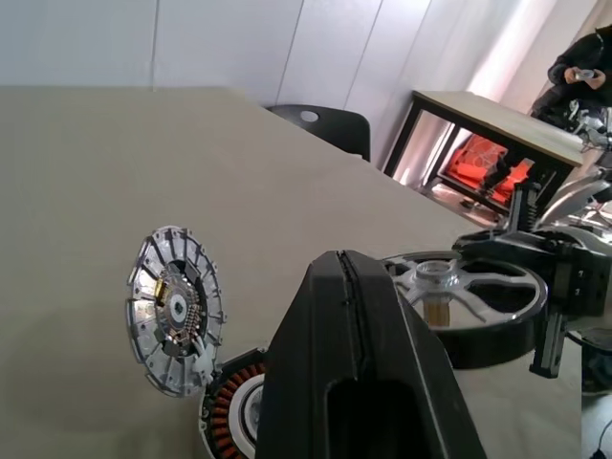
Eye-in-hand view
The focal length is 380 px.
What's the range from the camera to the spot at (2, 316) in inches? Its depth is about 9.3in.
I'm wondering how far the spot at (510, 437) is from the spot at (300, 293). Measure in inches. Just about 11.8in.
How far from the camera would you say the spot at (300, 293) is in inches? That's 3.0in.
What distance is there between the spot at (407, 314) and the spot at (259, 198) in inches? Around 15.7in, point to point.
